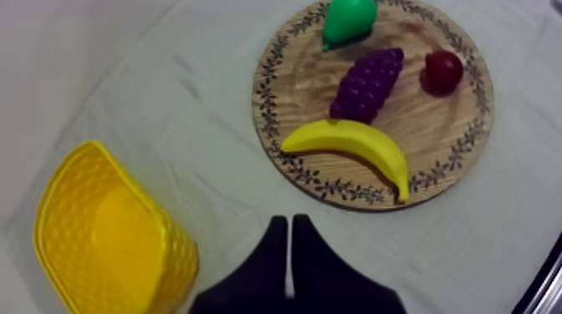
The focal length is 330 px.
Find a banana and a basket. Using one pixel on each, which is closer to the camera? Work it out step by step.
Banana: at (330, 134), depth ~ 36.6 cm
Basket: at (115, 250), depth ~ 43.7 cm
Depths: 36.6 < 43.7
Closer to the camera: banana
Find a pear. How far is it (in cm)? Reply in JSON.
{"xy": [342, 17], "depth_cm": 39.0}
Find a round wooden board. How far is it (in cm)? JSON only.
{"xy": [437, 128], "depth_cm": 37.1}
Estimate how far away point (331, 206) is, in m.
0.383
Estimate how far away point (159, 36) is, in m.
0.536
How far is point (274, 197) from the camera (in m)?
0.403
